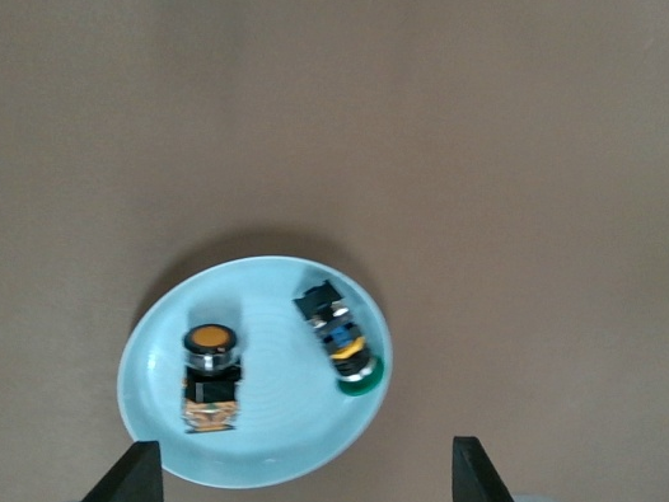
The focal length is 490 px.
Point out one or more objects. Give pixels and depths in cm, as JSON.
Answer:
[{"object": "orange switch", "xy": [211, 378], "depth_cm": 31.3}, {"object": "green-capped switch", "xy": [340, 337], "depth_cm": 32.0}, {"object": "blue plate", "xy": [313, 461], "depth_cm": 37.7}]

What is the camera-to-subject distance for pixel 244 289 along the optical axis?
12.83 inches

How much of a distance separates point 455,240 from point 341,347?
0.384 ft

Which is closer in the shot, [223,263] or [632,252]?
[223,263]

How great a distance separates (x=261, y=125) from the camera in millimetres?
296

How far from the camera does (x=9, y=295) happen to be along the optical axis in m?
0.29

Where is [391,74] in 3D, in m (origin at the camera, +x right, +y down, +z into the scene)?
(0.035, -0.109, 0.306)

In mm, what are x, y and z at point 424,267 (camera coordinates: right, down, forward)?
(66, 12, 361)

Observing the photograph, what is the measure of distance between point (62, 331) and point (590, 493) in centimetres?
53.7

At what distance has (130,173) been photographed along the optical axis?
0.932 feet

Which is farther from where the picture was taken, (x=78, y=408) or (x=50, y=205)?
(x=78, y=408)

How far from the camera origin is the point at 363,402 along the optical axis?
377 millimetres

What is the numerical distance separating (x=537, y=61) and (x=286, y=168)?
0.18 meters

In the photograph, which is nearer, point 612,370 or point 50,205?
point 50,205

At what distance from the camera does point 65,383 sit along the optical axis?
1.037 ft

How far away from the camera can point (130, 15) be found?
25.9 centimetres

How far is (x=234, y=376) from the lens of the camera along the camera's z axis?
0.32 metres

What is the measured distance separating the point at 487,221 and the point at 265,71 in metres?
0.19
